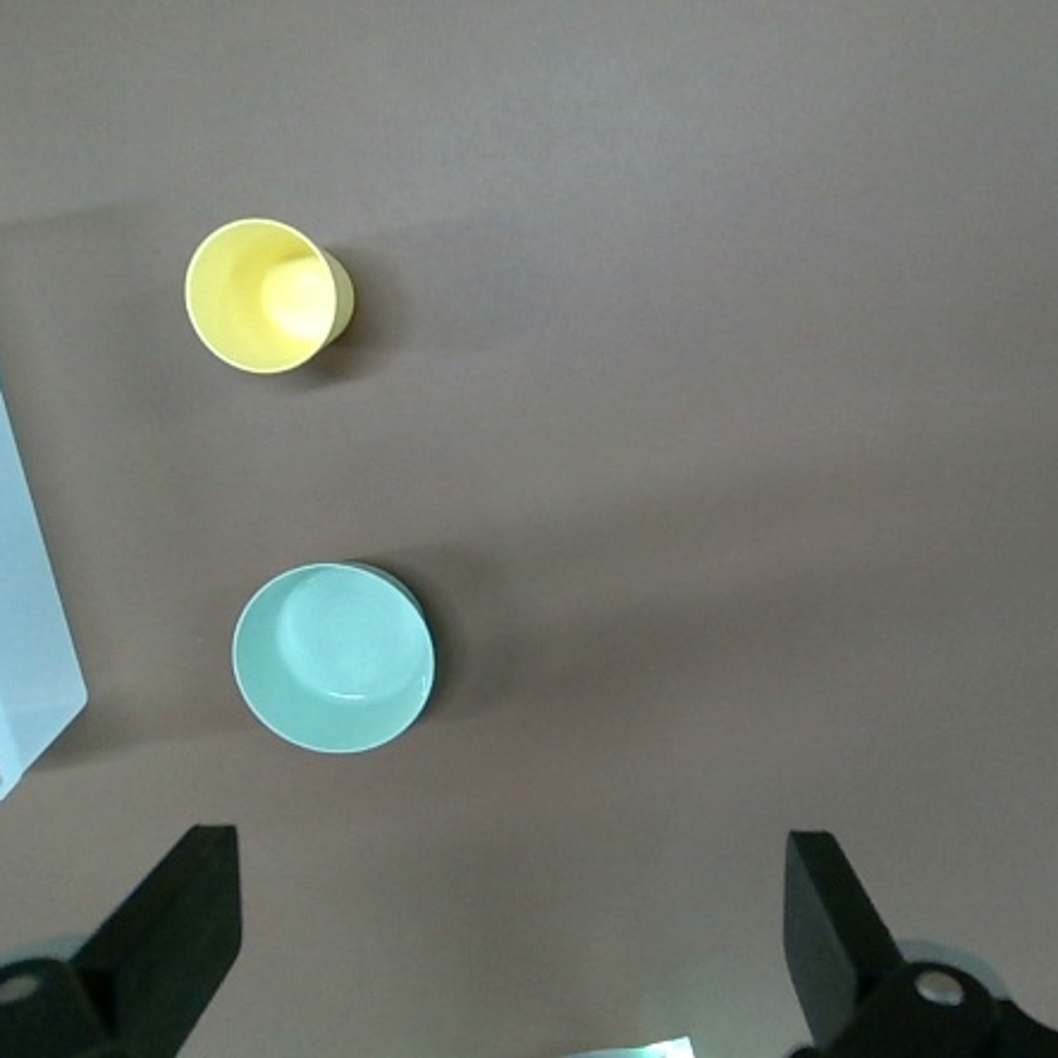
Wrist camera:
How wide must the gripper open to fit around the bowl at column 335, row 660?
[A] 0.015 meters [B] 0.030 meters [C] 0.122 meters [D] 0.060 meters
C
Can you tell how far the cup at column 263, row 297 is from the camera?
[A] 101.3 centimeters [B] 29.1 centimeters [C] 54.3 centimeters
C
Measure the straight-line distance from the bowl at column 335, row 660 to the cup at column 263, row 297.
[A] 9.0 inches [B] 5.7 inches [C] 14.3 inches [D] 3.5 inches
A
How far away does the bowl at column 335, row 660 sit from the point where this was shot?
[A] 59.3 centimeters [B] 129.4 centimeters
A
